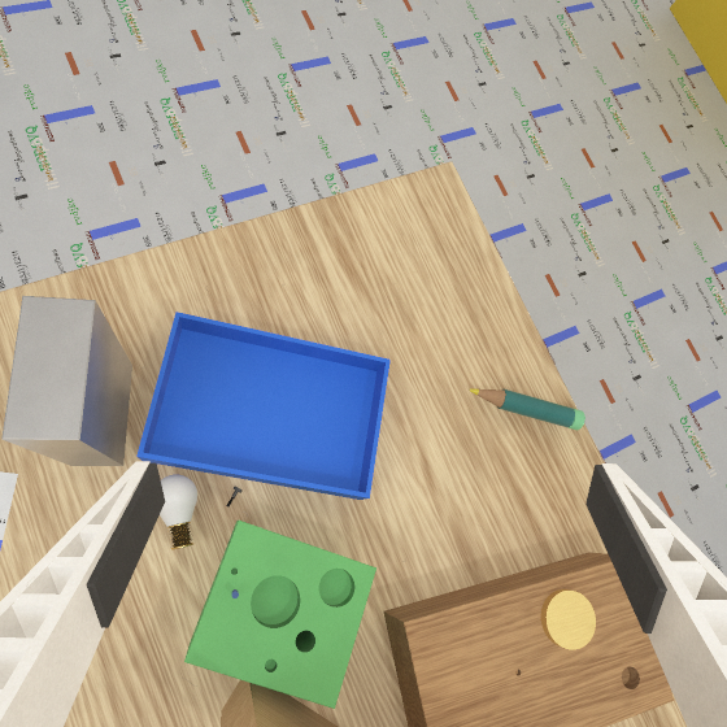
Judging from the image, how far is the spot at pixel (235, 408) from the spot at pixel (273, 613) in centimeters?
15.9

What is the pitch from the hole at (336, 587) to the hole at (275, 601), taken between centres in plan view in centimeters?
4.2

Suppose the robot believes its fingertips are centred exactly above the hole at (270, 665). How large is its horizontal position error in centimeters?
9.7

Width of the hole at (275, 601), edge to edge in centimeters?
3.3

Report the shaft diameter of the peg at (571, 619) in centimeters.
4.0

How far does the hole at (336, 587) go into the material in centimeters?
1.3

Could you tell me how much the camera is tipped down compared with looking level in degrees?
70

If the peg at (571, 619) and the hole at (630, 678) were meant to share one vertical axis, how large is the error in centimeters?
6.6

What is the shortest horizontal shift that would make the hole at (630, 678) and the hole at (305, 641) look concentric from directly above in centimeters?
24.8

